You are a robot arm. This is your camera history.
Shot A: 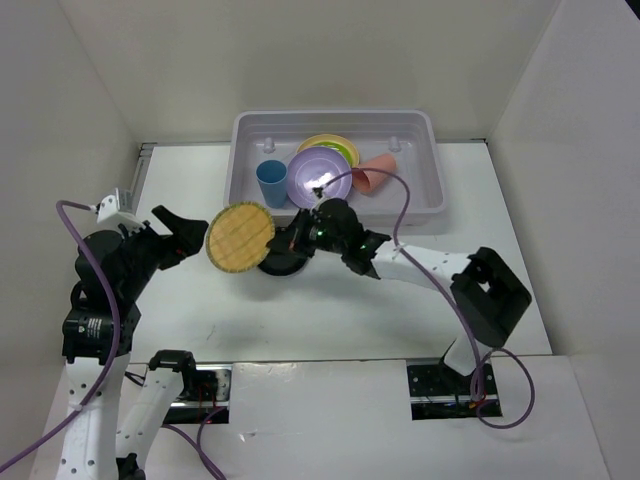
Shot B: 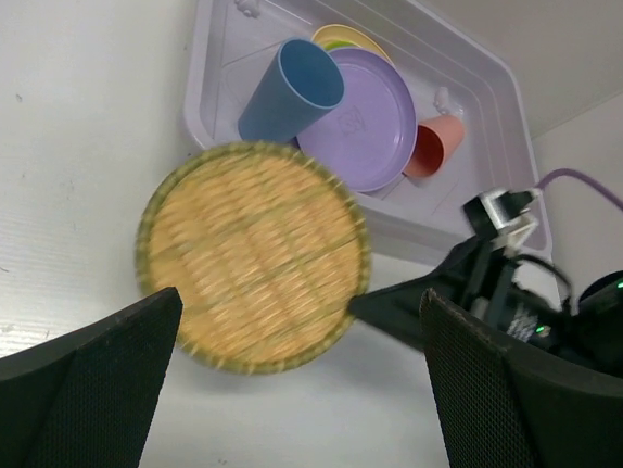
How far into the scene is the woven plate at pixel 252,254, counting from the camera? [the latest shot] 32.1cm
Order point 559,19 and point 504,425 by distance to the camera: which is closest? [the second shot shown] point 504,425
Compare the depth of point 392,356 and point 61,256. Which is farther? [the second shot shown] point 392,356
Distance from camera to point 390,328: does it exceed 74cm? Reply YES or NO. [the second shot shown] NO
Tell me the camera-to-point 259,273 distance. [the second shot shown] 32.0cm
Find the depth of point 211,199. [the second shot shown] 31.8cm
